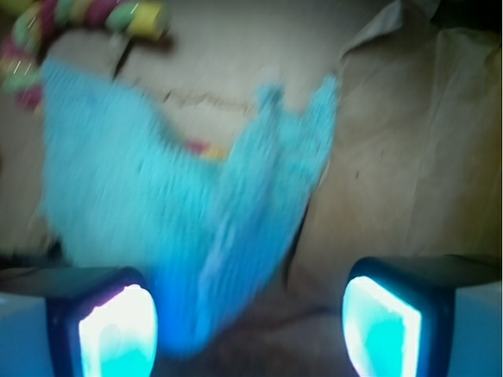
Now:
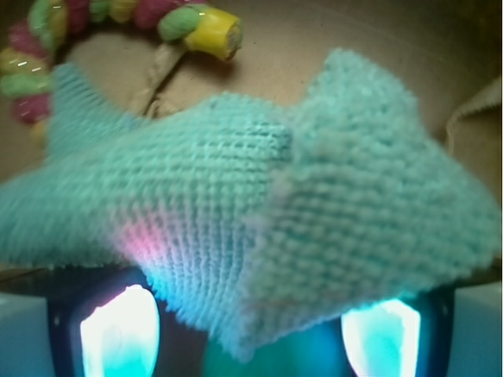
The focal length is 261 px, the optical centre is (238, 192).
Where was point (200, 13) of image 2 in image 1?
[136, 7]
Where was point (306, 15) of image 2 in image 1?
out of view
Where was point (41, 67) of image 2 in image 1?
[31, 68]
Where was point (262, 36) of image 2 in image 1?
[189, 12]
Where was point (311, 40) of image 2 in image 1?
[227, 8]
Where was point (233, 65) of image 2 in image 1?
[171, 39]
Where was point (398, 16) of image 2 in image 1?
out of view
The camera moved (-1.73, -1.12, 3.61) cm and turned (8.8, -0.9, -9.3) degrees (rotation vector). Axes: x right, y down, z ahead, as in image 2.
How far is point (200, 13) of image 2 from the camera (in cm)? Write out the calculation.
Same point in image 1: (136, 7)
Lens distortion: too large to triangulate
Estimated depth ≈ 7.4 cm
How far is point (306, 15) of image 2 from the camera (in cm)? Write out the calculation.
Same point in image 1: out of view, so can't triangulate
Estimated depth ≈ 9.1 cm
